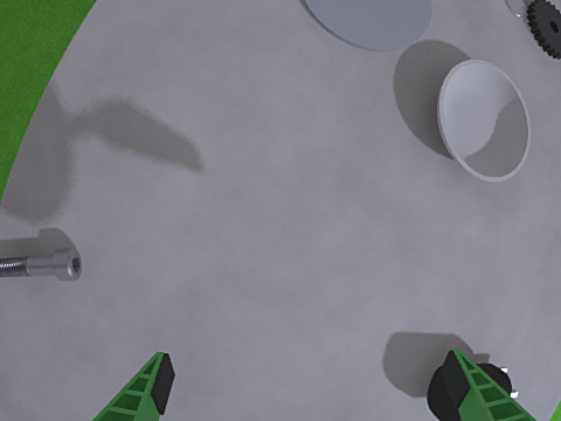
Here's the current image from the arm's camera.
(1) Do you know how far the fingertips are from the bolt at [40, 266]? (in centimetres)
Solution: I'd put it at 15.7 centimetres.
(2) teleop check: sideways distance from claw to the coin at [517, 7]? (in centimetres)
Solution: Looks like 19.0 centimetres right.
(3) Which way, up or down in its own camera frame, should the end effector shift to point directly at the coin at [517, 7]?
Solution: It has to go up to point at the coin at [517, 7].
